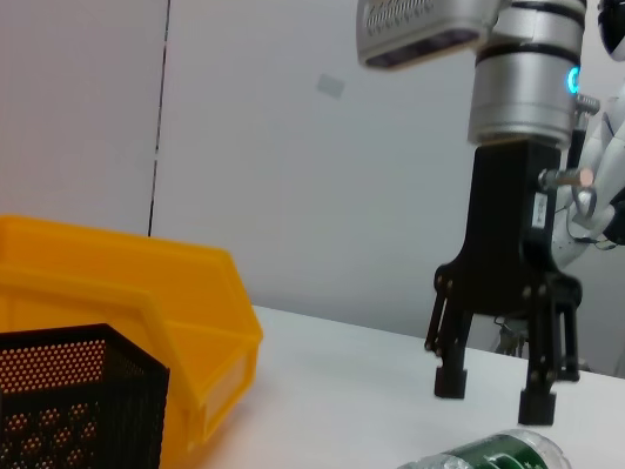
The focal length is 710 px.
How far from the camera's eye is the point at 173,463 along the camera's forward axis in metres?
0.462

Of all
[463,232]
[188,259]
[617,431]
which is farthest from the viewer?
[463,232]

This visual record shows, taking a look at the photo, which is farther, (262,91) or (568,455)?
(262,91)

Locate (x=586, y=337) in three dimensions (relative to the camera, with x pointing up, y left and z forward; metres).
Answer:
(-0.343, -0.908, 2.371)

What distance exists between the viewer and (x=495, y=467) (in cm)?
38.4

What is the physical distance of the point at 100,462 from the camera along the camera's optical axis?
31.2 cm

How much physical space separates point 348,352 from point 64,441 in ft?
1.441

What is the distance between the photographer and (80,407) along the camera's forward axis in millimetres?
301

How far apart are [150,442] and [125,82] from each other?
0.541m

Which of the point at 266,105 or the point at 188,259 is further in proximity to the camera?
the point at 266,105

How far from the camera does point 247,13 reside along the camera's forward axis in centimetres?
82.9

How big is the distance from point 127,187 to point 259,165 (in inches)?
6.04

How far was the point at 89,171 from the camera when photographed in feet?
2.458

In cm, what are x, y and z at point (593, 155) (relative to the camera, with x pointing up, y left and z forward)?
(22.5, -80.5, 205.0)

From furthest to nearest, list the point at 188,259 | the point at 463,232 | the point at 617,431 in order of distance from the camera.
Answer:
the point at 463,232, the point at 617,431, the point at 188,259

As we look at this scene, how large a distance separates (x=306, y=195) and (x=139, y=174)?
19.8cm

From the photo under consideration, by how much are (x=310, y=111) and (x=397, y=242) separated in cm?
18.5

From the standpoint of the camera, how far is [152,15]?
815 millimetres

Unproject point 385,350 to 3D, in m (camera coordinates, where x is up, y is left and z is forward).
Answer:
(-0.120, -0.075, 0.733)

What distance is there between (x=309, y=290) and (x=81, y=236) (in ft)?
1.182

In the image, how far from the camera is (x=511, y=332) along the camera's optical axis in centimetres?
203.1

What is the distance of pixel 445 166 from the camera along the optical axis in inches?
32.17

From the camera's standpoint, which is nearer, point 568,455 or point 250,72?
point 568,455
